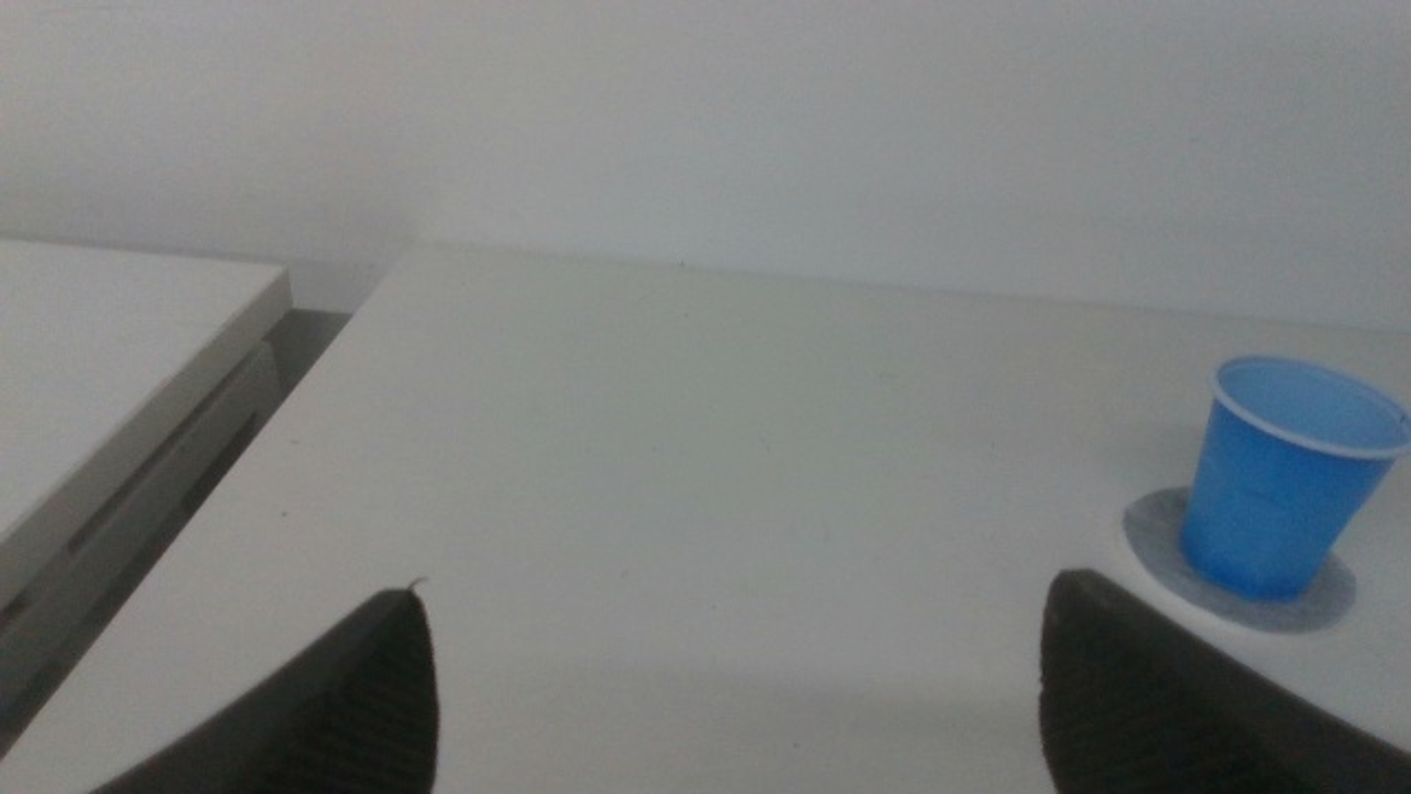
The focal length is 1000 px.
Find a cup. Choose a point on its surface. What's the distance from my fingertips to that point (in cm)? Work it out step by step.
Where the fingertips would meet: at (747, 642), depth ≈ 11.9 cm
Cup: at (1275, 495), depth ≈ 35.9 cm
Forward = object depth - fingertip depth = 35.9 - 11.9 = 24.0 cm
Right of the fingertips ≈ 19.7 cm
Down from the fingertips ≈ 0.5 cm
Straight-line distance = √(forward² + right² + down²) = √(24.0² + 19.7² + 0.5²) = 31.1 cm
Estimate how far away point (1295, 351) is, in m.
0.581
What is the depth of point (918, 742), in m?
0.321
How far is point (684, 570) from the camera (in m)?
0.385
